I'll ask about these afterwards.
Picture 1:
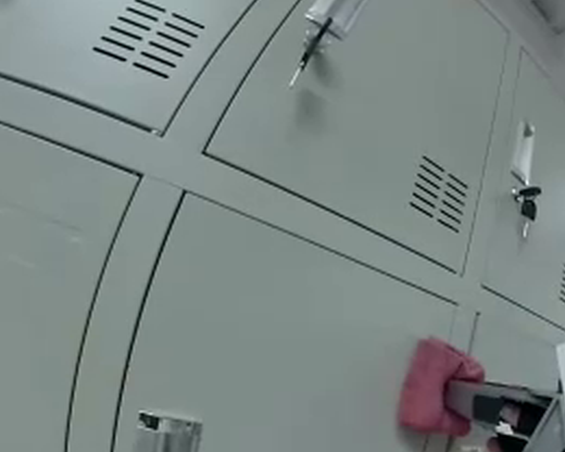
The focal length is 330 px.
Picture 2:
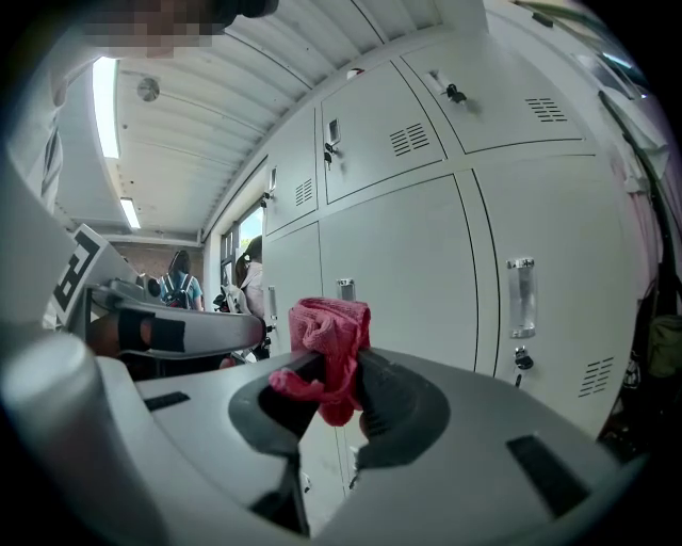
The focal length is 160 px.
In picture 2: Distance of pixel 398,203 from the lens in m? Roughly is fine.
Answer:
around 0.26 metres
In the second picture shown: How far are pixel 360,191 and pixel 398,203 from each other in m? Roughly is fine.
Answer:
around 0.09 metres
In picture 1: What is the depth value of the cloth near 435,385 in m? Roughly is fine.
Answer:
around 0.23 metres
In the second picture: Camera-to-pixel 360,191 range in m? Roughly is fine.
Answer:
around 0.31 metres
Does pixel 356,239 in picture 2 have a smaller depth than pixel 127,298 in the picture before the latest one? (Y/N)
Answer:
N
